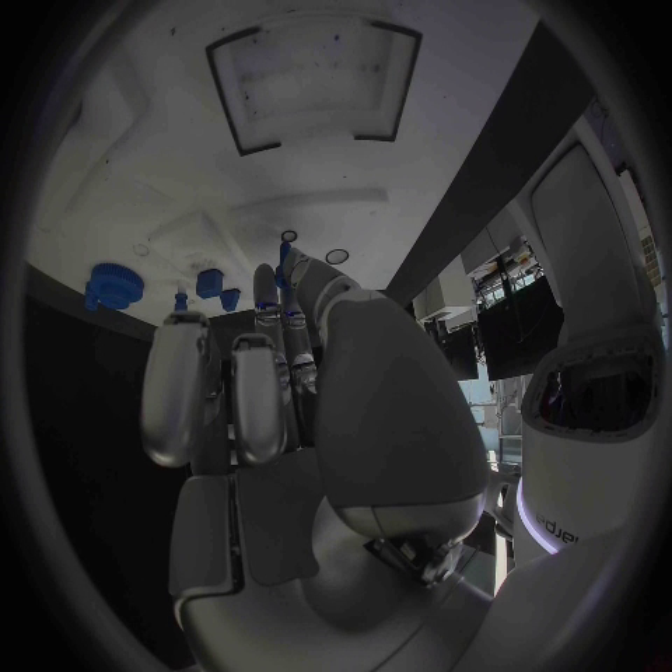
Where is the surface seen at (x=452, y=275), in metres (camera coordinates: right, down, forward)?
(1.066, -0.413, 1.459)

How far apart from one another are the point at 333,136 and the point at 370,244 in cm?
10.9

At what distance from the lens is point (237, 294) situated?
192 mm

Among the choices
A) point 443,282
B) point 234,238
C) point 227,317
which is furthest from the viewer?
point 443,282

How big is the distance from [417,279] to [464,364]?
156.9 centimetres

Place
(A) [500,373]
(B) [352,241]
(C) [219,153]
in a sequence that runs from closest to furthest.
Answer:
(C) [219,153] < (B) [352,241] < (A) [500,373]

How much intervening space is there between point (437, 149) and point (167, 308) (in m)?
0.312

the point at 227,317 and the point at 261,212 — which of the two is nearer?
the point at 261,212

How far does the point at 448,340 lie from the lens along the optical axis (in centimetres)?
163.6

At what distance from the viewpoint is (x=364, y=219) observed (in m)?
0.134

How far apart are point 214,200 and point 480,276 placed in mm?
1342

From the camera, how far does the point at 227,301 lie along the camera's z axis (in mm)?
184

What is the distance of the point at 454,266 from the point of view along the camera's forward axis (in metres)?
1.457

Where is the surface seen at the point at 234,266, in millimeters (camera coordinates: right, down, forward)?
(-90, -49, 155)

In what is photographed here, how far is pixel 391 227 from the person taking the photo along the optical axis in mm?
152

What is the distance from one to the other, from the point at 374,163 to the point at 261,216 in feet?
0.255

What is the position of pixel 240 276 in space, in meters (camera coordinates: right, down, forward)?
(-0.092, -0.045, 0.172)

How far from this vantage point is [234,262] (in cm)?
15.0

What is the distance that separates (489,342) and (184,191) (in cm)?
141.7

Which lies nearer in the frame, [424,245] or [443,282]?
[424,245]

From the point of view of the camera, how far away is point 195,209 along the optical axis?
9.2 centimetres

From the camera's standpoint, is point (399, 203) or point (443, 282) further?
point (443, 282)

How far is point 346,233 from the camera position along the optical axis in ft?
0.479
